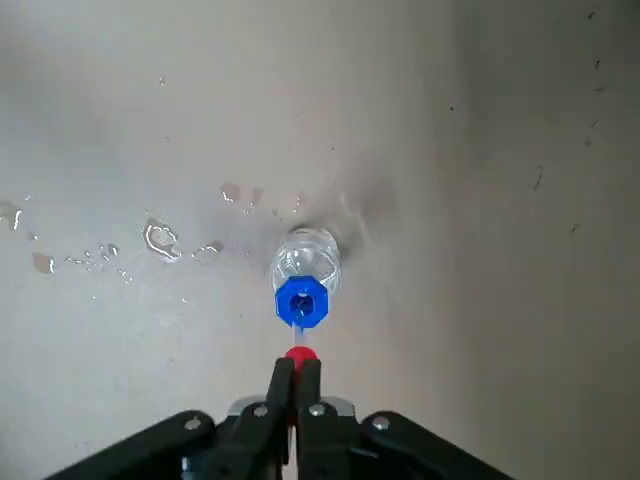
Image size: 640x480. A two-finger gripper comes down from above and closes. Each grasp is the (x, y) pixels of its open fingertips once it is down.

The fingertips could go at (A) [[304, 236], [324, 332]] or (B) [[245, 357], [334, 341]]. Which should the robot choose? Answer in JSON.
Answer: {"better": "A", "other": "misses"}

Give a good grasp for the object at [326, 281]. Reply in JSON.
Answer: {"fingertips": [[266, 275], [345, 290]]}

